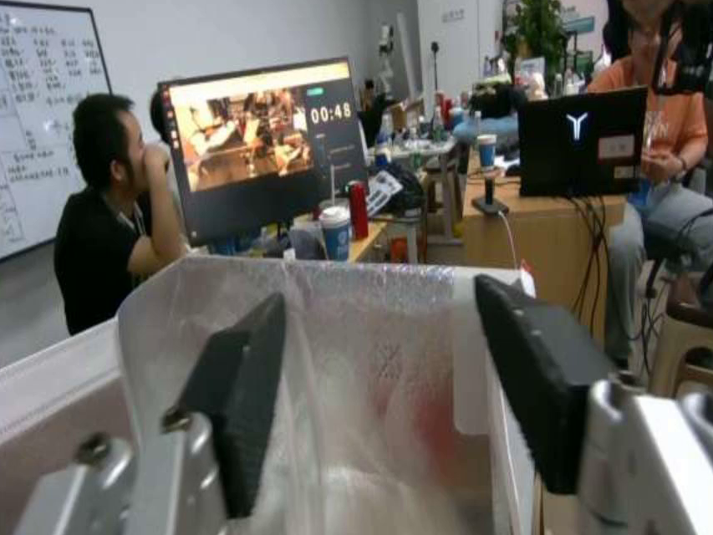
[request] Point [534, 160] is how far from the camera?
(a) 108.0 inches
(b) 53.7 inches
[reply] b
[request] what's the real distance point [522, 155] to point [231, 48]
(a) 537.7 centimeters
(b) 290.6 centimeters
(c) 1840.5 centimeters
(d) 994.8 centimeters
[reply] b
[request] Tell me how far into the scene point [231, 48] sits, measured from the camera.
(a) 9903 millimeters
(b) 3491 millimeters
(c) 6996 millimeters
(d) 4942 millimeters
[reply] b
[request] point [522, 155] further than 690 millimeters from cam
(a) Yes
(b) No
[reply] a
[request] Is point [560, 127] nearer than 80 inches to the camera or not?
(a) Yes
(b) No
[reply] a
